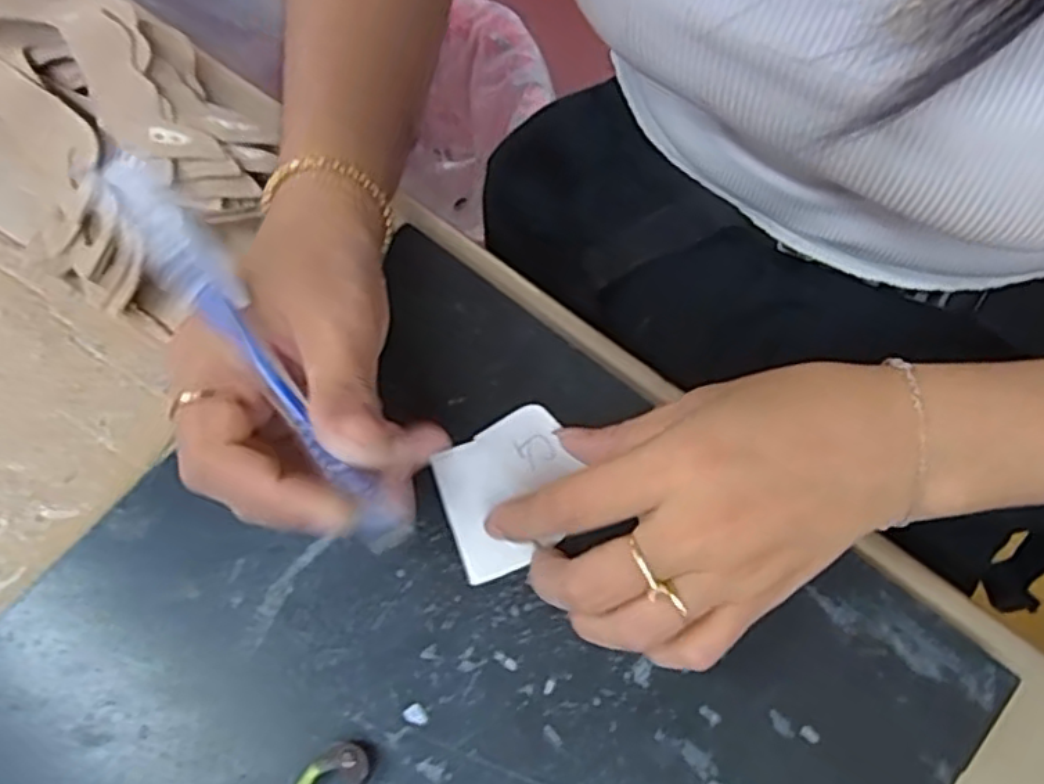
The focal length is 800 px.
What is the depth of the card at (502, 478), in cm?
30.8
